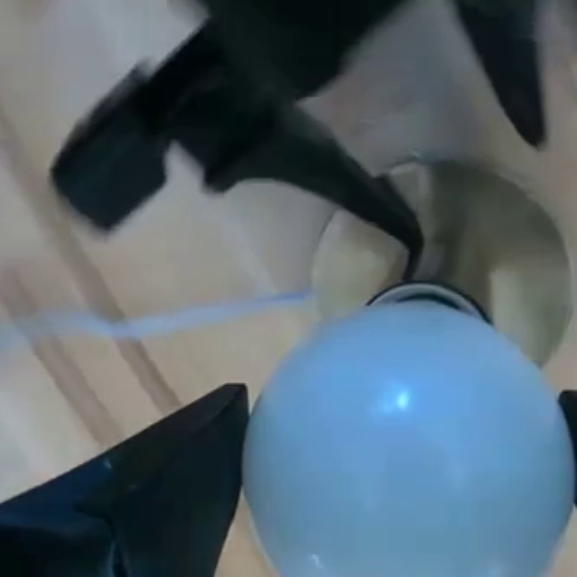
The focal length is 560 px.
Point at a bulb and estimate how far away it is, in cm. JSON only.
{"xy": [411, 466], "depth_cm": 8.5}
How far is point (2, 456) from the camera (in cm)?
30.2
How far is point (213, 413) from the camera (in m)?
0.091
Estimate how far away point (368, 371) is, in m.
0.089
